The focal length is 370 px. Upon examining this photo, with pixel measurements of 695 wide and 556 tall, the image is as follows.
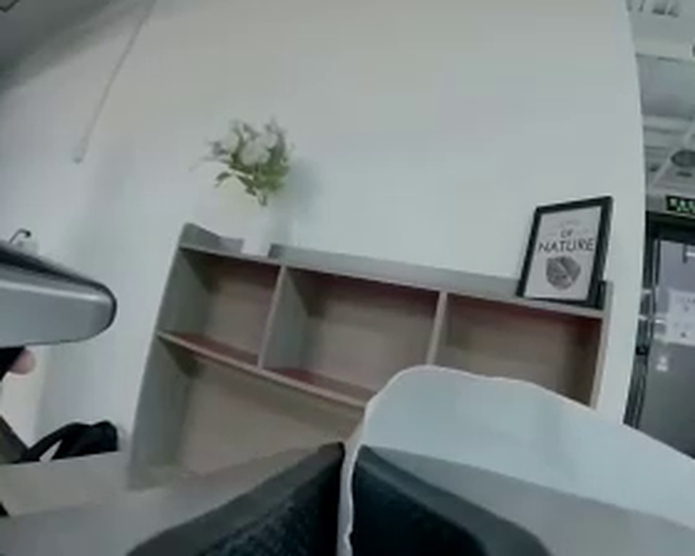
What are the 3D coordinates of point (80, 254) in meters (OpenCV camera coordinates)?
(-1.006, -0.082, 1.240)

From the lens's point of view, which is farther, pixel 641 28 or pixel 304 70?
pixel 641 28

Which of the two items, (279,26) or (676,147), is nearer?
(279,26)

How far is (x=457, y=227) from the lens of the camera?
752mm

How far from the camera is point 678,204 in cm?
219.9

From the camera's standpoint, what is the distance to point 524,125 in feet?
2.418

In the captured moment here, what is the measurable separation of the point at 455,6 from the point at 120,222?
125.6 cm

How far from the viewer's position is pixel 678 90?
1643 mm

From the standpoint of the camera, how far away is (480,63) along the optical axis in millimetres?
804

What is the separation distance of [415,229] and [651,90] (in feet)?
7.149

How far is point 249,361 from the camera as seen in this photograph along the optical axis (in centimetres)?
75.2

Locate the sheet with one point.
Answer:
(537, 428)

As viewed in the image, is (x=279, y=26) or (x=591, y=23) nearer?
(x=591, y=23)

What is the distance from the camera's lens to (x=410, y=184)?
809mm

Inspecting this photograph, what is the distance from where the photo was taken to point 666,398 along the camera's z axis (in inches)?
102.10

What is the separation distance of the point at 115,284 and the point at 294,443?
79.9 cm

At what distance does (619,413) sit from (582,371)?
0.116 meters

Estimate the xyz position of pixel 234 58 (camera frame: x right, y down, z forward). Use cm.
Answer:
(-38.8, -75.1, 113.8)
